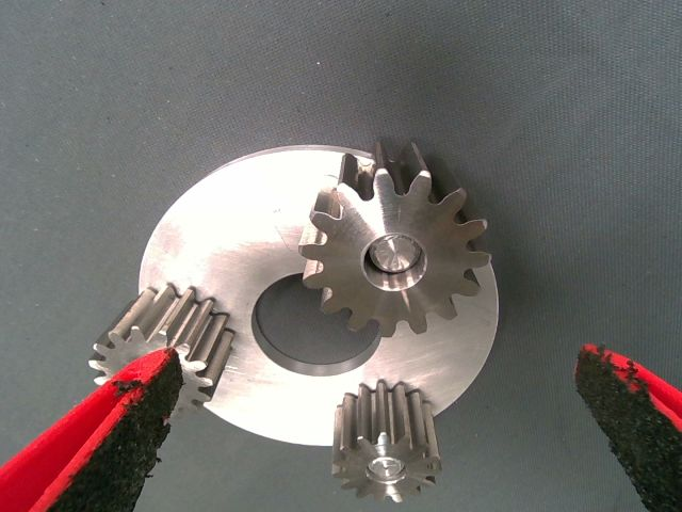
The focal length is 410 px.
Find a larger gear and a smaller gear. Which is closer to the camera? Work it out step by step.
Larger gear: pixel (389, 255), depth ≈ 11.0 cm
Smaller gear: pixel (160, 320), depth ≈ 13.3 cm
Compare the depths: 11.0 < 13.3
Closer to the camera: larger gear
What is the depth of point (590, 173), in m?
0.130
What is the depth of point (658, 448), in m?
0.071
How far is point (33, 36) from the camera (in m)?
0.116
